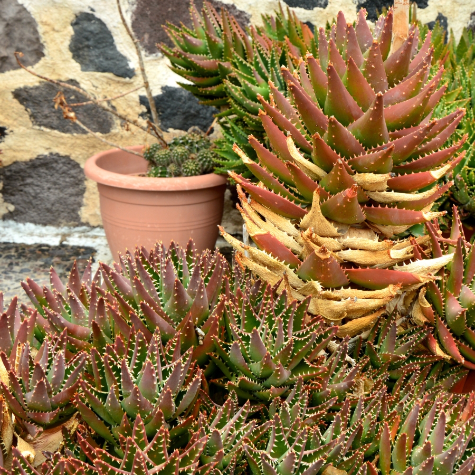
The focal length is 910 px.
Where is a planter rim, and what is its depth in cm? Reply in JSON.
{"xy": [146, 181], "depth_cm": 170.4}
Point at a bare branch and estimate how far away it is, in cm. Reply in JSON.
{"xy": [83, 92], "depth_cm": 183.6}
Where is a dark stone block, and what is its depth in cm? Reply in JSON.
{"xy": [54, 116], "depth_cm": 190.3}
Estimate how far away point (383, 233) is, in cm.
97.8
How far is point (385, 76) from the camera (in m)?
0.942
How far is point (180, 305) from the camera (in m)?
0.907
